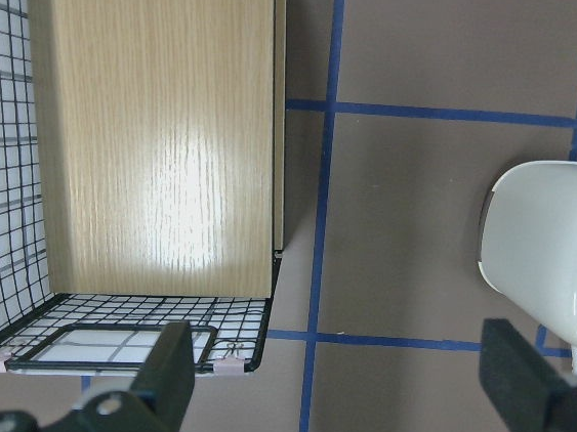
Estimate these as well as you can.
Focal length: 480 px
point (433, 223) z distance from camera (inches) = 18.6
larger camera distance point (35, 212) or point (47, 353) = point (35, 212)
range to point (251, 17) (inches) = 16.8
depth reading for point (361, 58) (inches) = 18.0
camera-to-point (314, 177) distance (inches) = 18.5
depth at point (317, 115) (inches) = 18.2
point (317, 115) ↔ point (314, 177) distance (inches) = 2.4
